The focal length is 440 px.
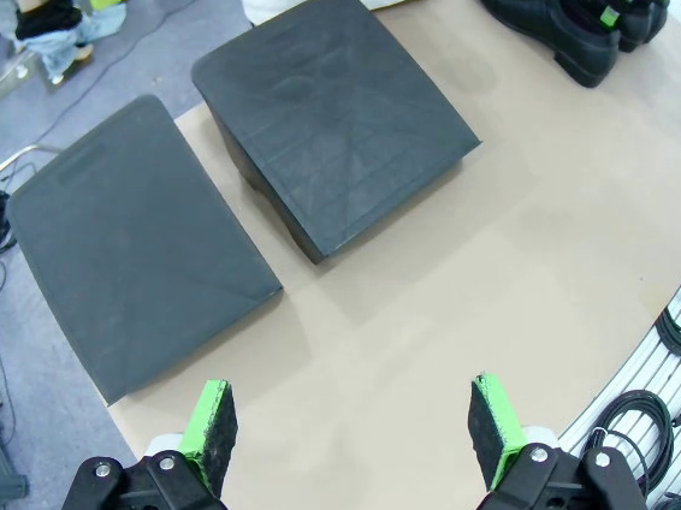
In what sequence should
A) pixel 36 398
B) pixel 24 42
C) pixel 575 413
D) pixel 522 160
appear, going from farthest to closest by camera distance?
pixel 24 42
pixel 36 398
pixel 522 160
pixel 575 413

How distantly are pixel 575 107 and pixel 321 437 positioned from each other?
545 millimetres

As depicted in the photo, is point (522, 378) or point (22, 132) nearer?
point (522, 378)

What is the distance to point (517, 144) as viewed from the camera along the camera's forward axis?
1.686ft

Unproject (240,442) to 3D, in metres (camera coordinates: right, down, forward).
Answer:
(-0.105, 0.195, 0.418)

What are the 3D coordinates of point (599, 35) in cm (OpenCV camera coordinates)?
(35.1, -30.1, 46.3)

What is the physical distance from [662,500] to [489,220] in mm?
563

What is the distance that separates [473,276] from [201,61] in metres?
0.375

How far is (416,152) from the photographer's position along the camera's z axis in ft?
1.438

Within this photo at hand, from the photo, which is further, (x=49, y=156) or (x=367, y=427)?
(x=49, y=156)

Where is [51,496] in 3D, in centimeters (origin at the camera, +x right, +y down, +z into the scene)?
(-104.7, 86.3, 114.2)

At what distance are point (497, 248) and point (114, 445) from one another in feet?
4.392

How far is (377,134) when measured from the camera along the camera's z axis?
17.10 inches

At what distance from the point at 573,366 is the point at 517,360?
0.232 feet

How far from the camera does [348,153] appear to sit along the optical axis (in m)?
0.428

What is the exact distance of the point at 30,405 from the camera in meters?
1.242

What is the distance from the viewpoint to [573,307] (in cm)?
45.0

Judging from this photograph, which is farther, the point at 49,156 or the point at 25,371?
the point at 49,156

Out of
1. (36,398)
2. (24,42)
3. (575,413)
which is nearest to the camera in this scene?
(575,413)

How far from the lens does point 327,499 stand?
397mm

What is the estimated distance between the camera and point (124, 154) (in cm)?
39.5

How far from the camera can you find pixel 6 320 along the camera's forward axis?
134.2 cm

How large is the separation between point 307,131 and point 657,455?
69.9 cm
